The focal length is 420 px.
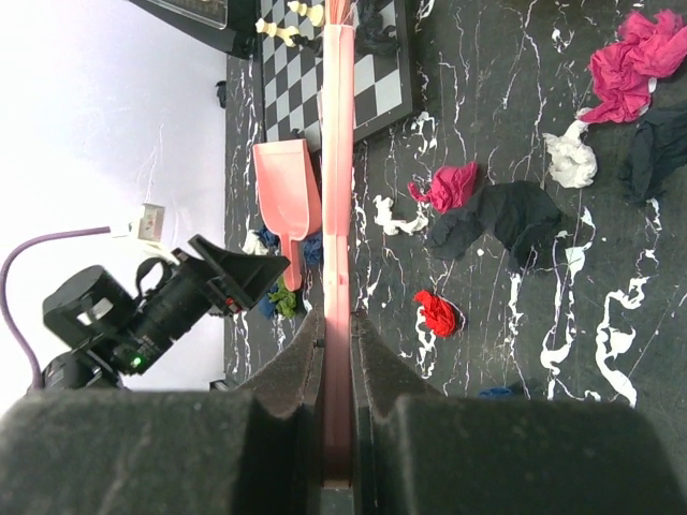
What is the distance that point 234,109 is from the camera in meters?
0.80

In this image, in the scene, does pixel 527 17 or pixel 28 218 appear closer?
pixel 527 17

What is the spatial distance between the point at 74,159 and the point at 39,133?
62 millimetres

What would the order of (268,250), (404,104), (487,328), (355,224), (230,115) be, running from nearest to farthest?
(487,328), (404,104), (355,224), (268,250), (230,115)

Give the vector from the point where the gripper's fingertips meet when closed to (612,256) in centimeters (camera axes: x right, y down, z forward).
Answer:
(18.1, -2.3, 12.9)

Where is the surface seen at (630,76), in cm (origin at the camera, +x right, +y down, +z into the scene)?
(17.7, -11.4, 25.7)

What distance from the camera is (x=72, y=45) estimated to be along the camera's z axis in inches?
28.40

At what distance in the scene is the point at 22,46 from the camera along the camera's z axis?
2.240 ft

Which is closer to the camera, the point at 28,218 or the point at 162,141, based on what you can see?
the point at 28,218

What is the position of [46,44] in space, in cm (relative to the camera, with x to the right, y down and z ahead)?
(-50.0, -36.6, 70.0)

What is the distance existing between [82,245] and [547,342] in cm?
75.7

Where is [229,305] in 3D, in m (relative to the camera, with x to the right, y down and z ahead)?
(-0.130, 0.049, 0.475)

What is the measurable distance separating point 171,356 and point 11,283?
0.974ft

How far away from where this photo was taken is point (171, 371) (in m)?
0.84

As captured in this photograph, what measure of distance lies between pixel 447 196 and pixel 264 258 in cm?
22.6

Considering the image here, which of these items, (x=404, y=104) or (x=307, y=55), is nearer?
(x=404, y=104)

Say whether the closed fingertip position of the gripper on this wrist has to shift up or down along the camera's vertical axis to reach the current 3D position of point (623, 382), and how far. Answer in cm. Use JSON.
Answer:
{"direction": "down", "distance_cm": 6.0}

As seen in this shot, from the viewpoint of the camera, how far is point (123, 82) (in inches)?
30.29

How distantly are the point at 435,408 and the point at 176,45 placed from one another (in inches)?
37.88

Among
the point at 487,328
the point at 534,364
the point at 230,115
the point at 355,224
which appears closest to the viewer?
the point at 534,364

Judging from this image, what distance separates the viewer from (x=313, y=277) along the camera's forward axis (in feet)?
1.89

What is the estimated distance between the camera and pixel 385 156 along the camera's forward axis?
1.503ft

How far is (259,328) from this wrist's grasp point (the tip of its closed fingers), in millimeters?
594

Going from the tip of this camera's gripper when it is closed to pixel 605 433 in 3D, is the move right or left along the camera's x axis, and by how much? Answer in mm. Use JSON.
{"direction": "right", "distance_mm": 22}

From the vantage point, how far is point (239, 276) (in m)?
0.47

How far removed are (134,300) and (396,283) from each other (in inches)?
10.79

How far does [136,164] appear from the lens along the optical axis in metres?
0.79
